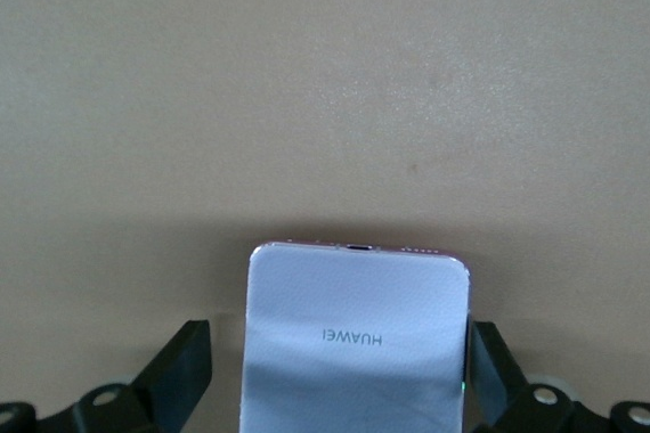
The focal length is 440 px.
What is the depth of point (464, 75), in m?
0.161
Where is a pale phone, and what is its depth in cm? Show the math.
Pixel: (356, 344)
Endpoints: (245, 335), (464, 348)
Size in the image = √((464 - 245)² + (348 - 335)²) = 219 px
Real size ≈ 7.2 cm
Distance from the camera = focal length · real size / size in the image = 440 · 7.2 / 219 = 14.5 cm
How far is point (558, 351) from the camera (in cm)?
15.7
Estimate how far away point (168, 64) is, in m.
0.166
